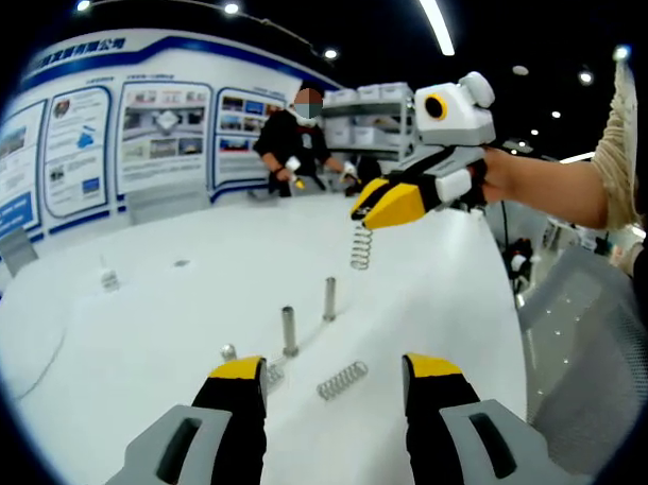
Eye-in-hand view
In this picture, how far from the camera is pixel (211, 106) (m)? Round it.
1.8 metres
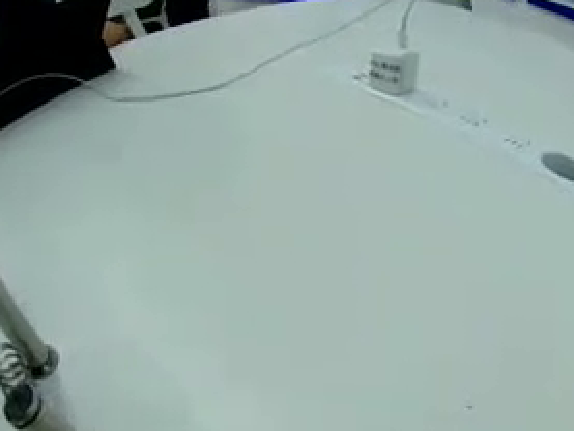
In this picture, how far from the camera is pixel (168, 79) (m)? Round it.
0.5 metres
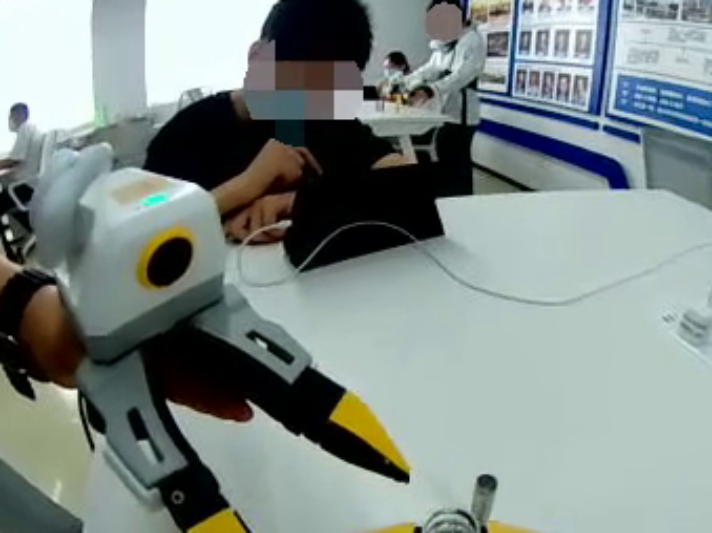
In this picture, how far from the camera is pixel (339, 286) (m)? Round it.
0.5 metres
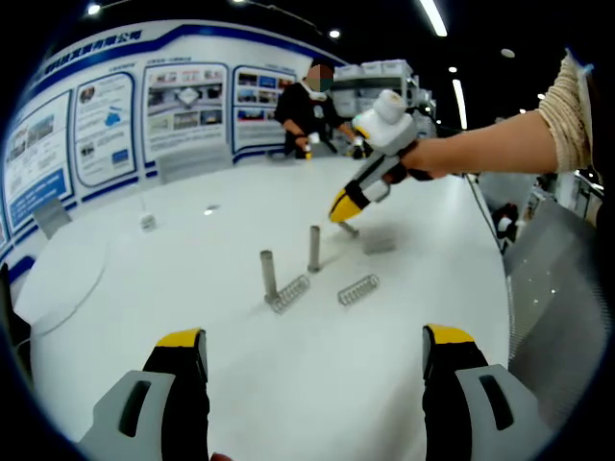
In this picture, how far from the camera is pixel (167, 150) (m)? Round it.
1.5 metres
